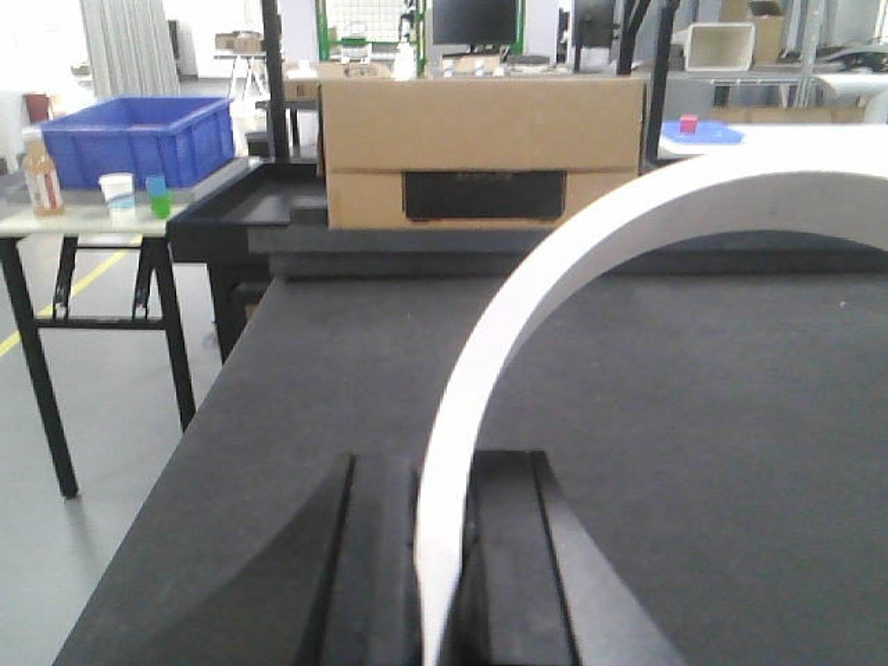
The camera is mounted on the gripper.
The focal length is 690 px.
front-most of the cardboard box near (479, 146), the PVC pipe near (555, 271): PVC pipe
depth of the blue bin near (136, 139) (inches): 61
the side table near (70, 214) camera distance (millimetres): 1532
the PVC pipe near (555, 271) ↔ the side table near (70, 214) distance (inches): 65
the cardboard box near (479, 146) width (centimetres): 21
